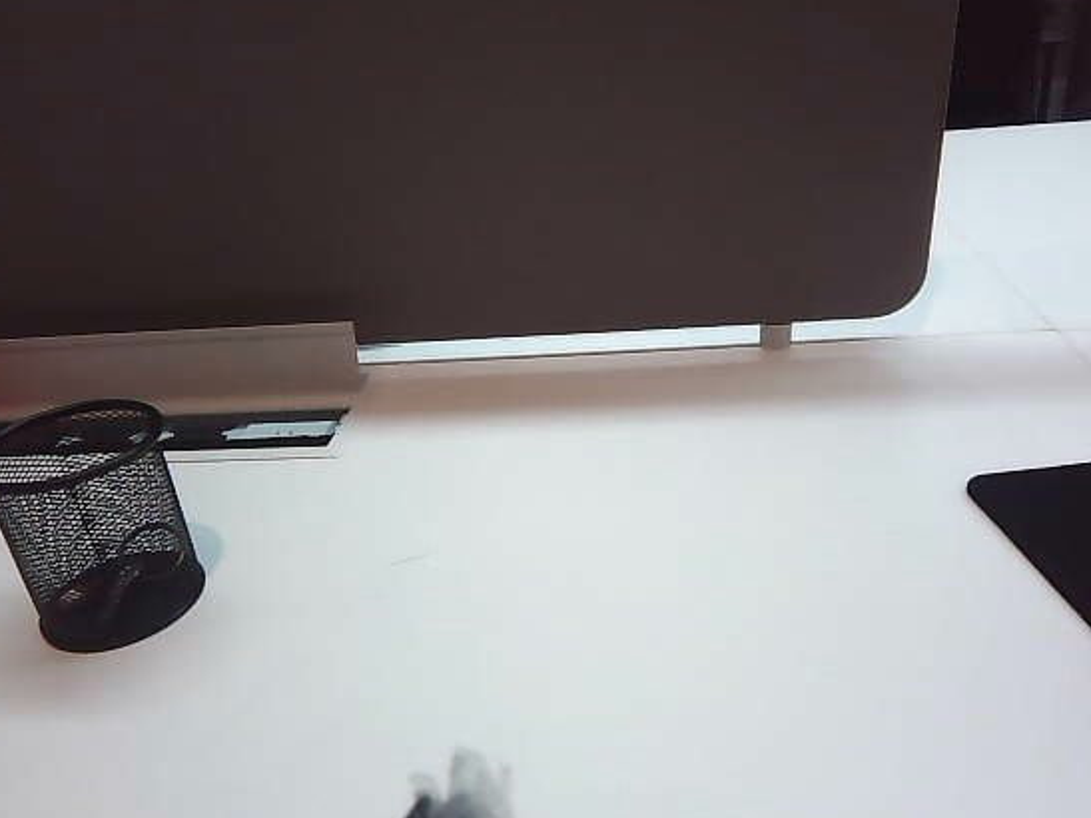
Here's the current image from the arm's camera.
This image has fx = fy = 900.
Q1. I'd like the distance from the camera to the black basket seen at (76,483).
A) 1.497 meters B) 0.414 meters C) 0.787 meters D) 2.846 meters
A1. B)

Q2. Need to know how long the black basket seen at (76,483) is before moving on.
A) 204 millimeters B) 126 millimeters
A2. B)

